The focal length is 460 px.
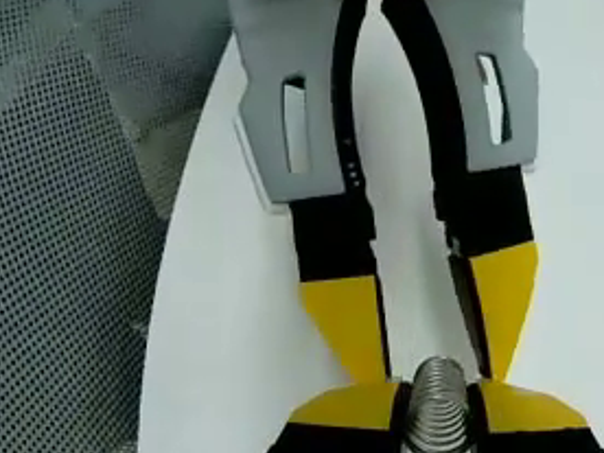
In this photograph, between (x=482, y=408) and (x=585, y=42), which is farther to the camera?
(x=585, y=42)

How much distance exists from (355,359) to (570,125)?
18.3cm

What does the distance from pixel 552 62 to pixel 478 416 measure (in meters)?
0.23

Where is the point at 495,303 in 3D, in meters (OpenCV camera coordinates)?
(0.053, 0.023, 0.122)

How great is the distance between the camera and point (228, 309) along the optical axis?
21.7 cm

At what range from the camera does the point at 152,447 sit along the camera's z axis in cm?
19.8

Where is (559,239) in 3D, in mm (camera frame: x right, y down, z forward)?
(120, 8, 195)

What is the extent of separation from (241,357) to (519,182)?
0.14m

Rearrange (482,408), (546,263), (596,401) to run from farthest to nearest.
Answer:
(546,263) → (596,401) → (482,408)

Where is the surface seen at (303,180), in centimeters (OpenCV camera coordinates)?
(0.0, -1.2, 12.3)

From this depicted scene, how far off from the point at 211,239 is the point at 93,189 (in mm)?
80

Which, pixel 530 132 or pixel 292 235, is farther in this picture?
pixel 292 235

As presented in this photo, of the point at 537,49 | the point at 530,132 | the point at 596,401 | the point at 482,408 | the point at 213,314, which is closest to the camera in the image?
the point at 482,408

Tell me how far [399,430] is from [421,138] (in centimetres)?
17.0

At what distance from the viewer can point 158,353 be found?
0.710 ft

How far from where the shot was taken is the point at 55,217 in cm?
22.5

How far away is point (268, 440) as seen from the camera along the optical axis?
19.0 cm

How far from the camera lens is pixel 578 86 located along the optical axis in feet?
0.74

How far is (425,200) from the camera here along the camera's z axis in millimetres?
218

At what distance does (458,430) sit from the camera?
0.10 m

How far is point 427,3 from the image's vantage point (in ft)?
0.37

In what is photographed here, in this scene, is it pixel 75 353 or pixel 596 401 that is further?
pixel 75 353
